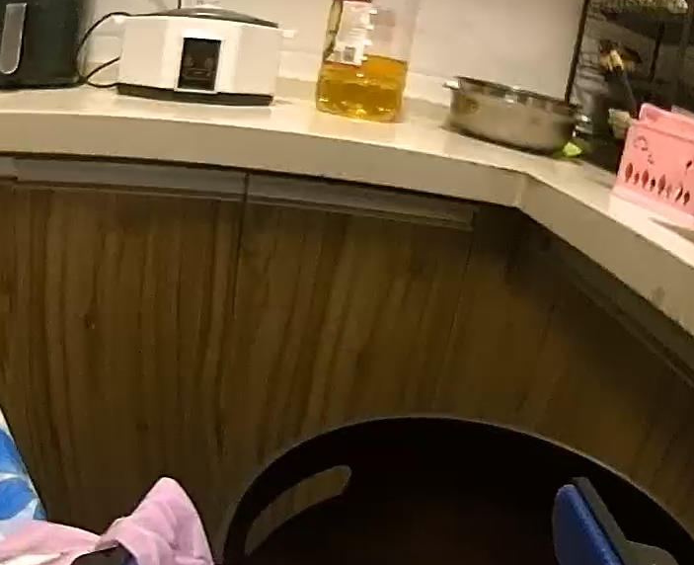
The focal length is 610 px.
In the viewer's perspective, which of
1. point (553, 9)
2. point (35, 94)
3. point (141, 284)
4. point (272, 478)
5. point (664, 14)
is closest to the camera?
point (272, 478)

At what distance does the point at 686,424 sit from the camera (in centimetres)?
42.0

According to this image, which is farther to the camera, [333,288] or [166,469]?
[166,469]

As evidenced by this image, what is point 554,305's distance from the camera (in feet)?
2.17

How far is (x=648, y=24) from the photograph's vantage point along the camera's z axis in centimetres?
108.1

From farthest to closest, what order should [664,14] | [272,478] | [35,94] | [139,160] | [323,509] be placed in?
[664,14] > [35,94] > [139,160] > [323,509] > [272,478]

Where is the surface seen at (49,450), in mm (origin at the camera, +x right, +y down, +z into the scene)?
(-441, 237, 786)

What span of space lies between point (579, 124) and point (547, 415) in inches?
30.16

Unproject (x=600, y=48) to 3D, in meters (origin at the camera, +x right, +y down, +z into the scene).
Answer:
(0.557, -0.535, 1.194)

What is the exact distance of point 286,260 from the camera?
0.74m

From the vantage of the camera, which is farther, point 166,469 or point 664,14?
point 664,14

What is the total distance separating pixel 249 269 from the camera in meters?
0.74

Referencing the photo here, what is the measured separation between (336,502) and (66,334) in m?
0.56

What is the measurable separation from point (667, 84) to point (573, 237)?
683mm

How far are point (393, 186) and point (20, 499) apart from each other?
0.54 metres

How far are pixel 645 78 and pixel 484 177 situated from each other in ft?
2.21

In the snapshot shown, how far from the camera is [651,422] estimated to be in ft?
1.53

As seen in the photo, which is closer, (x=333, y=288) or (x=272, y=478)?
(x=272, y=478)

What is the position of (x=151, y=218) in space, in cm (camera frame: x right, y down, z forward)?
(-23.3, -7.9, 69.2)

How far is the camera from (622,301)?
534 mm

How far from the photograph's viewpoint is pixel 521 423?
0.70 m

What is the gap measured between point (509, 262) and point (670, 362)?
339 millimetres

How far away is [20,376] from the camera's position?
2.413 ft
